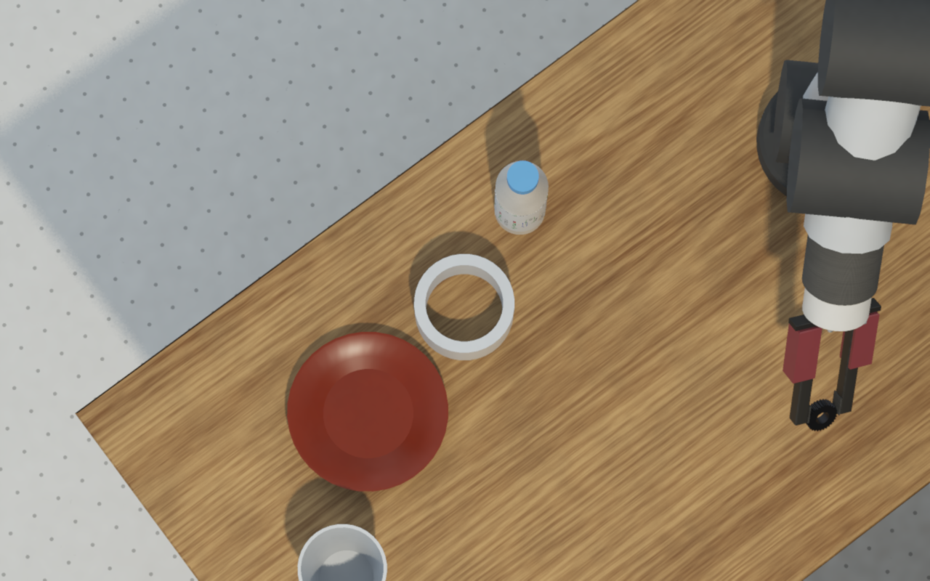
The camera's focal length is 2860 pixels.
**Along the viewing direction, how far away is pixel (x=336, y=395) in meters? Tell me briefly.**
Roughly 2.8 m from the viewpoint.

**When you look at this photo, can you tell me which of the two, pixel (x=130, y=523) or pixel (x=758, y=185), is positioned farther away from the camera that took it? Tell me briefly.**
Probably pixel (x=130, y=523).

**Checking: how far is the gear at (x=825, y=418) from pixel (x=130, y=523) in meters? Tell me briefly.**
Estimated: 1.2 m.

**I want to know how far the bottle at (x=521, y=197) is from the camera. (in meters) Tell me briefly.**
Around 2.7 m.

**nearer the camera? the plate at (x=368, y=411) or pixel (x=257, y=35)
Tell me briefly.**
Looks like the plate at (x=368, y=411).

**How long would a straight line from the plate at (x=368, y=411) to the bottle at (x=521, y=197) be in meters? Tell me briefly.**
It comes to 0.3 m.

